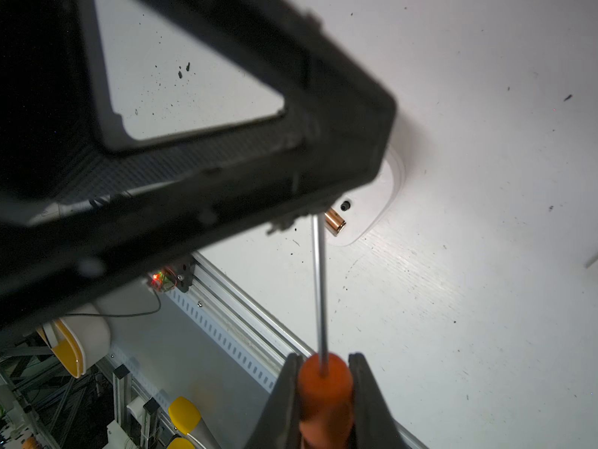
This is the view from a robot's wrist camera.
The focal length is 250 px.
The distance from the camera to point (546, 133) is 0.151 meters.
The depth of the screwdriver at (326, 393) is 0.065 meters.
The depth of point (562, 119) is 0.145 meters.
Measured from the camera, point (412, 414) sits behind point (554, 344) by 0.091 meters.
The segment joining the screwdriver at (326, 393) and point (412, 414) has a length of 0.286 meters.
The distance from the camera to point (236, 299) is 0.382 meters.
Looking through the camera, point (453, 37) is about 0.163 meters away.
